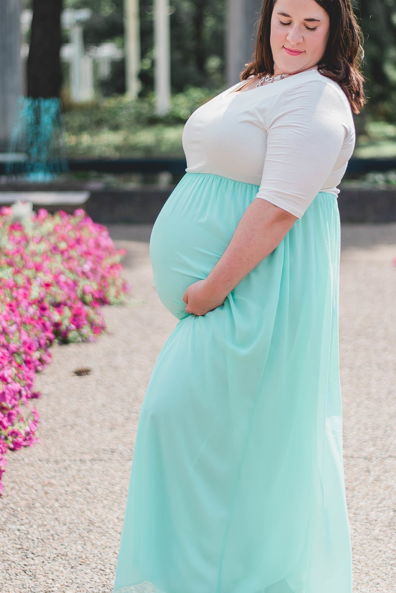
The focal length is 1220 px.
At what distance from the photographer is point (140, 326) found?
293 inches

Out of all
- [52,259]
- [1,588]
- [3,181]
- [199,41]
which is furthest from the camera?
[199,41]

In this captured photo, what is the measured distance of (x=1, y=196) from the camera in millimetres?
11412

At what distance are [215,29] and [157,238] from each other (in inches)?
1332

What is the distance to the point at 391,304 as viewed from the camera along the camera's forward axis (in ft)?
26.6

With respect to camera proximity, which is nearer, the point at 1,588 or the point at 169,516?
the point at 169,516

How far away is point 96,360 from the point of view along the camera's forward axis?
257 inches

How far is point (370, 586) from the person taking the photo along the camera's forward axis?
139 inches

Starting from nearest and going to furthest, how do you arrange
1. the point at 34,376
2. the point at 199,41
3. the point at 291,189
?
the point at 291,189, the point at 34,376, the point at 199,41

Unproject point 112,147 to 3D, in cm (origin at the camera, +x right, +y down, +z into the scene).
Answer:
(-135, -235, 1929)

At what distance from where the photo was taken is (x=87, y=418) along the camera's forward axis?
17.7 feet

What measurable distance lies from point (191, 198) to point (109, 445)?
2.27 metres

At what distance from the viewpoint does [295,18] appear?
2815mm

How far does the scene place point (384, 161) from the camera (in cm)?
1439

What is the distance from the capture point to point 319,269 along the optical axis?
298 centimetres

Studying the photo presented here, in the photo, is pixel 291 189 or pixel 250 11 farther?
pixel 250 11

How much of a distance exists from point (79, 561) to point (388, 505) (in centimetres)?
112

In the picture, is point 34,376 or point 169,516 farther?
point 34,376

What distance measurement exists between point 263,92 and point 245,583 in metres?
1.18

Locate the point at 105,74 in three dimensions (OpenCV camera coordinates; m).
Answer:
(-2.82, -6.78, 37.26)

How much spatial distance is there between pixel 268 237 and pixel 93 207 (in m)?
9.44

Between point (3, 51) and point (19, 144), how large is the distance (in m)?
1.08

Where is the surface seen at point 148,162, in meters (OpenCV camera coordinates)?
(-0.60, -1.62, 14.79)
